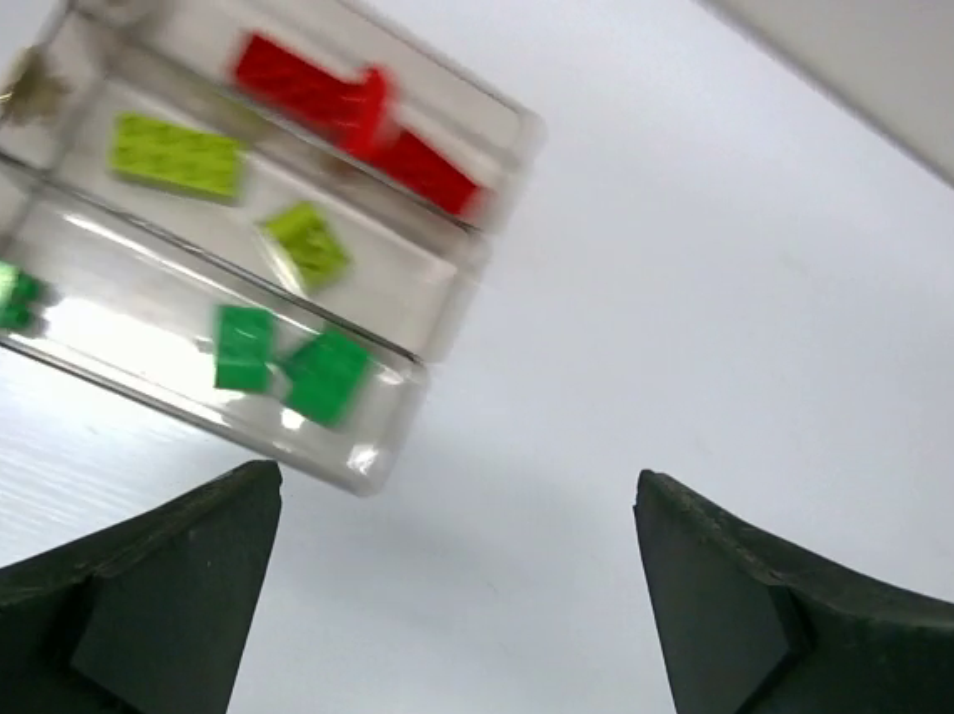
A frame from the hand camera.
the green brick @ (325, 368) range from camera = 35.2 cm
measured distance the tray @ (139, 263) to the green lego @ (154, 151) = 6.0 cm
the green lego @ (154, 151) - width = 3.4 cm
